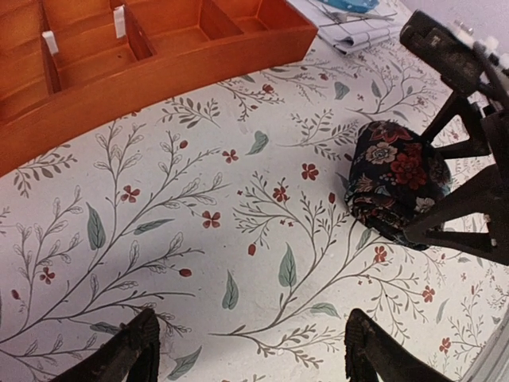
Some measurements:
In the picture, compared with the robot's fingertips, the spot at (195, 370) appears lower.
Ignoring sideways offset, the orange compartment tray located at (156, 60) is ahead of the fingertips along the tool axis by 13.5cm.
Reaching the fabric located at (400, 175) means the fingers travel 10.7cm to the right, 1.9cm up and 10.2cm forward.
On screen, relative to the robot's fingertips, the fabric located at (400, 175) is higher.
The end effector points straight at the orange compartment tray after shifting 7.1cm to the left and 9.6cm up.
